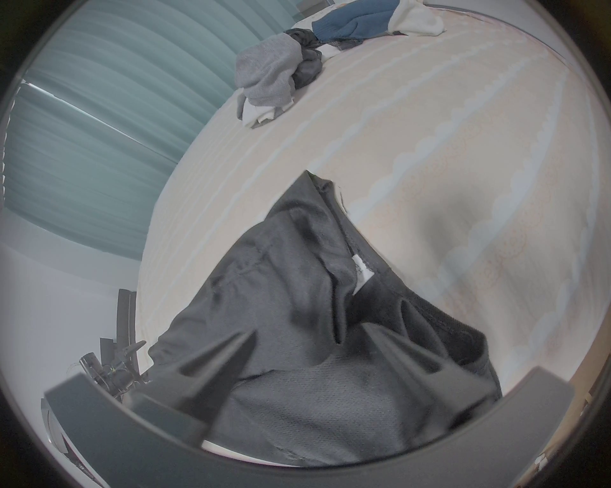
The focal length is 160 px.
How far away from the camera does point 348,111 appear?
163mm

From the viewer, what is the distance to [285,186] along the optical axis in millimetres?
179

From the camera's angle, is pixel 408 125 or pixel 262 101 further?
pixel 262 101

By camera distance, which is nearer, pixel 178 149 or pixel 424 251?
pixel 424 251

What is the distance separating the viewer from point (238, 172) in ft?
0.849

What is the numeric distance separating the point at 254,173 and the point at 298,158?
8.1 cm

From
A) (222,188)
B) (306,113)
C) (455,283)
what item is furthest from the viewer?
(222,188)

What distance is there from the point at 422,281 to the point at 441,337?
0.117 feet

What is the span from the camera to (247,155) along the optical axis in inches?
10.26

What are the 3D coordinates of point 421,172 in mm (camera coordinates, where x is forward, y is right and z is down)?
(104, 90, -55)

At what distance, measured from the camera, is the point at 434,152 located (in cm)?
10.1

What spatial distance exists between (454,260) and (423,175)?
0.066m

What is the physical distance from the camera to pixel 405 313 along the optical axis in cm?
8.7

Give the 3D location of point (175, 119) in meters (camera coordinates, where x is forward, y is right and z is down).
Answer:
(0.895, -1.039, -0.995)

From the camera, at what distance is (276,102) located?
220 millimetres

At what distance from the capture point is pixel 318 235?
0.132 metres

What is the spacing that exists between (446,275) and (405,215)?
0.161ft

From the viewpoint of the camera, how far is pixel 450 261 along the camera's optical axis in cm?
8.2

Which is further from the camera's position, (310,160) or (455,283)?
(310,160)

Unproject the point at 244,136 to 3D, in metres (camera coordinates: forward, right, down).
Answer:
(0.303, -0.129, -0.231)

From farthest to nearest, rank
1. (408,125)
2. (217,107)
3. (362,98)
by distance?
(217,107) → (362,98) → (408,125)

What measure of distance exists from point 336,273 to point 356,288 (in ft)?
0.056

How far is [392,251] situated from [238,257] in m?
0.149
